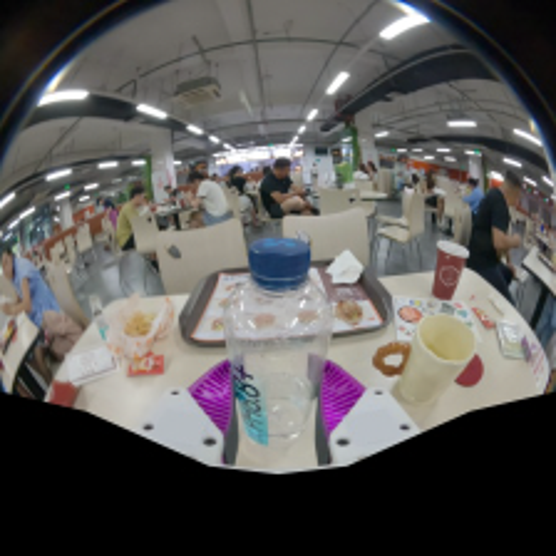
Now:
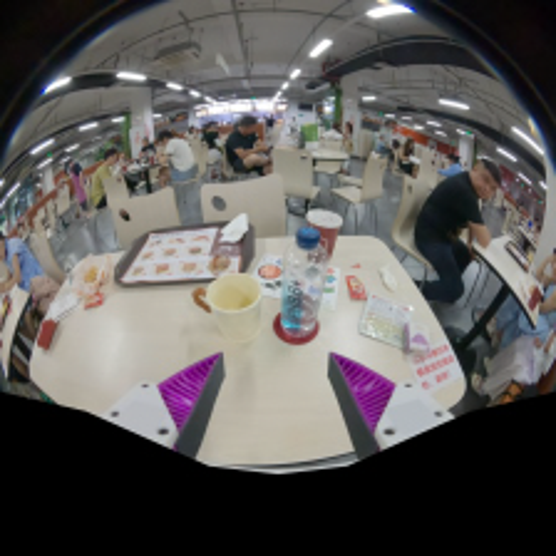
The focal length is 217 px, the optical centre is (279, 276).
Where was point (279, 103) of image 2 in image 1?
[296, 148]
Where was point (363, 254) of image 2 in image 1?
[470, 285]
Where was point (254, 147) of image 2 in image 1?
[290, 191]
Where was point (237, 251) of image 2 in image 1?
[359, 294]
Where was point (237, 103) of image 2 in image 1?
[254, 150]
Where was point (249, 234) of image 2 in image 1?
[369, 272]
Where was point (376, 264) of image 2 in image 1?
[483, 293]
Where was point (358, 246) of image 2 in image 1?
[462, 279]
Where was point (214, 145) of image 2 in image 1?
[244, 191]
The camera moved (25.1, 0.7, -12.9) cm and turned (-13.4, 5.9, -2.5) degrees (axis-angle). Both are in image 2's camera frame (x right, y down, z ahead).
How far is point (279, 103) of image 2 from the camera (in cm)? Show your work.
Match in image 1: (296, 148)
Lens distortion: too large to triangulate
Estimated depth ≈ 517.3 cm
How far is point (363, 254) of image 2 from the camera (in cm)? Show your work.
Match in image 1: (470, 285)
Lens distortion: too large to triangulate
Estimated depth ≈ 61.2 cm
